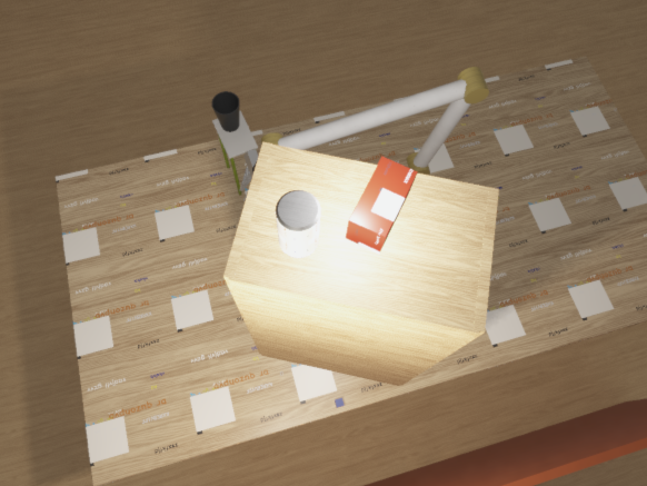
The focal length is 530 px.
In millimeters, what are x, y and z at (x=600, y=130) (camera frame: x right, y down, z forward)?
(974, -395, 1868)

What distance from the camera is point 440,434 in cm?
223.0

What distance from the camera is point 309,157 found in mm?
935

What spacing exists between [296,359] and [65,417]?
1.301 metres

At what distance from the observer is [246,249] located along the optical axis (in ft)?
2.847

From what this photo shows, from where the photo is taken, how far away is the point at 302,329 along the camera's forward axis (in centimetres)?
108.5

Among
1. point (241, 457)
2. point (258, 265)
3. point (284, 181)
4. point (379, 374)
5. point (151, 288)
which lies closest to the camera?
point (258, 265)

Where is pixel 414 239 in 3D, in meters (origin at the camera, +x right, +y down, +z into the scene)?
(0.151, -0.006, 0.885)

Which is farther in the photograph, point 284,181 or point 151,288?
point 151,288

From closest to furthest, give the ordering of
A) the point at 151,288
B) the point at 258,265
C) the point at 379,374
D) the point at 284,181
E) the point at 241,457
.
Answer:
the point at 258,265
the point at 284,181
the point at 379,374
the point at 151,288
the point at 241,457

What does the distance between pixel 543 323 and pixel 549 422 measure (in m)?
0.889

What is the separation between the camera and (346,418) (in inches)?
88.15

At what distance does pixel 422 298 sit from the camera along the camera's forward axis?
0.848m

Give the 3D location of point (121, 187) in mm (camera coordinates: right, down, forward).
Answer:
(-660, -182, 1723)

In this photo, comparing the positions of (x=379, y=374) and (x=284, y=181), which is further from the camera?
(x=379, y=374)

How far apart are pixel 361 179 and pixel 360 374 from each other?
0.727m

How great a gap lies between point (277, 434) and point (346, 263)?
1561mm

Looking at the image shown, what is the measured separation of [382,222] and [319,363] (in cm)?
73.4

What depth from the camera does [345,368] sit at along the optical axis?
1.439 m

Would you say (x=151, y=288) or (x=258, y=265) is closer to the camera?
(x=258, y=265)

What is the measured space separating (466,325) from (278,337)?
516mm

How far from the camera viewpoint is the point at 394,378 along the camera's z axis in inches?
55.91

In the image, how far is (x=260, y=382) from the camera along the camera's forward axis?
151.6 centimetres
